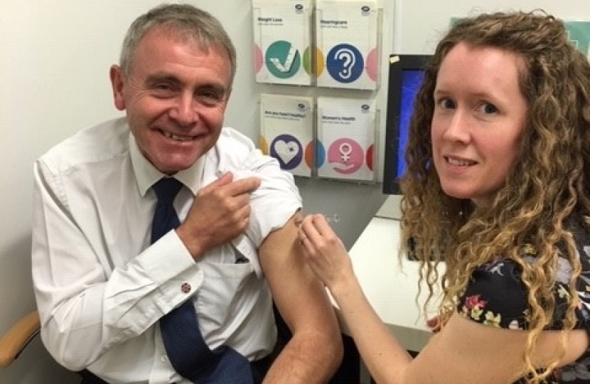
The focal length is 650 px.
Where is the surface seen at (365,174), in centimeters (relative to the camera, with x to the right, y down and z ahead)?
(24, -6, 219)

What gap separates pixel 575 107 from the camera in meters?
1.06

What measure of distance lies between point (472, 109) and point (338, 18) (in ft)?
3.50

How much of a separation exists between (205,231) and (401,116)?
2.27ft

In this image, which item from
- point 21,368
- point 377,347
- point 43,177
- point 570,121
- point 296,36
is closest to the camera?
point 570,121

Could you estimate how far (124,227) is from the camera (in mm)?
1514

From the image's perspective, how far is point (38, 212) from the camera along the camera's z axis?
4.88 ft

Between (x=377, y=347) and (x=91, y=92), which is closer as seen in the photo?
(x=377, y=347)

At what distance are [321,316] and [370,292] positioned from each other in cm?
14

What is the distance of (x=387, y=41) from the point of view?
6.72ft

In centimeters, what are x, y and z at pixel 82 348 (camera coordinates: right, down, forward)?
(-46, 34, 141)

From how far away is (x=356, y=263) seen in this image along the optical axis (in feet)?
5.60

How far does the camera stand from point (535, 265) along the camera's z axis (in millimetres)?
985

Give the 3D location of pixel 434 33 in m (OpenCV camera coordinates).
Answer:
(0.43, -0.49, 1.99)

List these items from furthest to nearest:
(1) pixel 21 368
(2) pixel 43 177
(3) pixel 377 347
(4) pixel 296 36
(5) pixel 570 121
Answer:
(4) pixel 296 36 → (1) pixel 21 368 → (2) pixel 43 177 → (3) pixel 377 347 → (5) pixel 570 121

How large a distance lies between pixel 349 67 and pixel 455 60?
1011 mm

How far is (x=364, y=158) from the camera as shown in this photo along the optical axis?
2168mm

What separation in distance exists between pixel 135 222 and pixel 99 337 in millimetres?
276

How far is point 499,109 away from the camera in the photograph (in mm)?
1040

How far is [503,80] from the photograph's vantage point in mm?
1026

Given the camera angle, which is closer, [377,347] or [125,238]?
[377,347]

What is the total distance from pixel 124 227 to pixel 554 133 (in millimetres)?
960

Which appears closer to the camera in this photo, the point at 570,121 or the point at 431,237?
the point at 570,121
